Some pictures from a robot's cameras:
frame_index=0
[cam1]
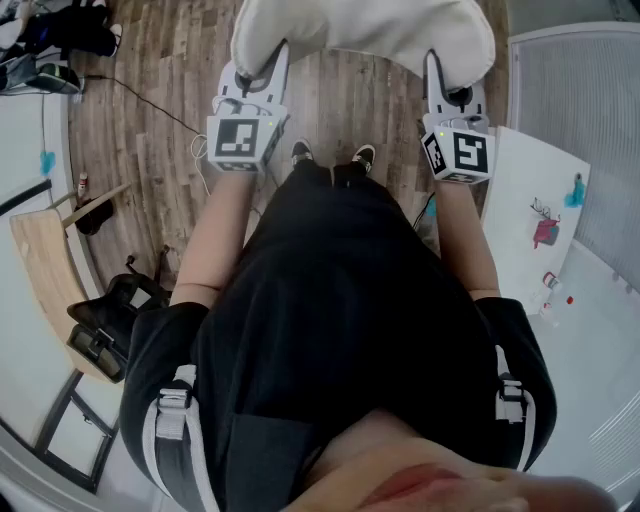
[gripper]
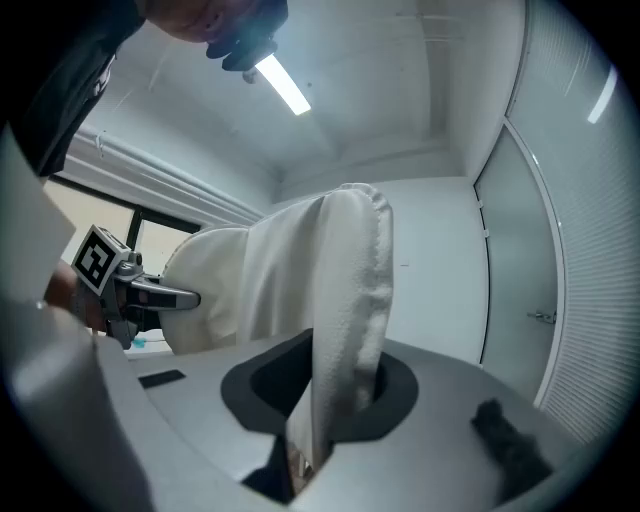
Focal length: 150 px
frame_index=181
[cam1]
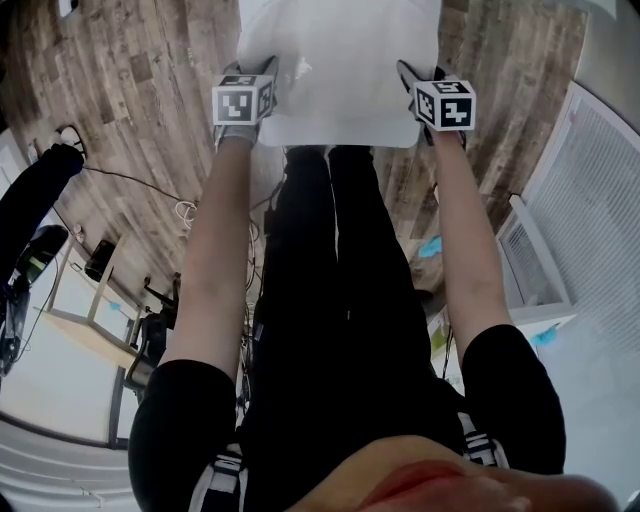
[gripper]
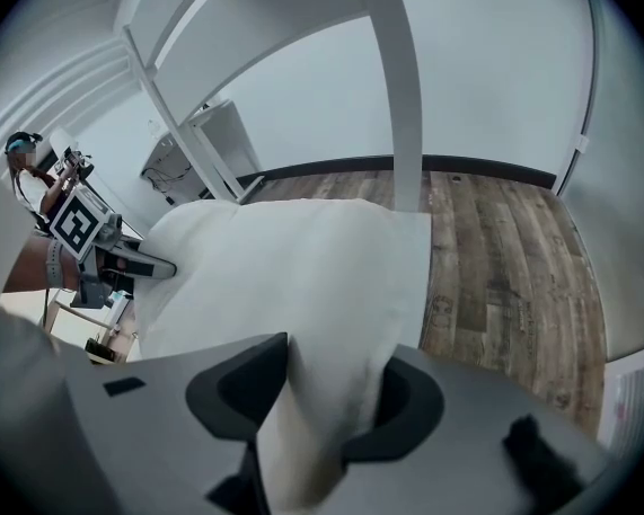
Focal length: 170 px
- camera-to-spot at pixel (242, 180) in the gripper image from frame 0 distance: 7.6 ft
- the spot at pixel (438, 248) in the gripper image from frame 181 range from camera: 2.0 ft
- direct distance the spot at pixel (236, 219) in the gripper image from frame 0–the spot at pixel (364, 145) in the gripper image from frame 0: 8.4 ft
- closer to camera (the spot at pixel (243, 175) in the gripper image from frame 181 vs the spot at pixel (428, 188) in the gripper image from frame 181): the spot at pixel (428, 188) in the gripper image from frame 181
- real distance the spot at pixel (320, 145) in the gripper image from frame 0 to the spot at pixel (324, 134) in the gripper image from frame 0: 0.6 ft
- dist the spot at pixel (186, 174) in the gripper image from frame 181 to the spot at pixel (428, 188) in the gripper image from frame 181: 7.3 ft
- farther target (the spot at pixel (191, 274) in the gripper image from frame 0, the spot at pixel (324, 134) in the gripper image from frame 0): the spot at pixel (324, 134) in the gripper image from frame 0
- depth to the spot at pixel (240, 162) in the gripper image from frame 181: 4.8 ft
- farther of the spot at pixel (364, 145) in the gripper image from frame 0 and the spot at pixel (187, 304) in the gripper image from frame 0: the spot at pixel (364, 145) in the gripper image from frame 0
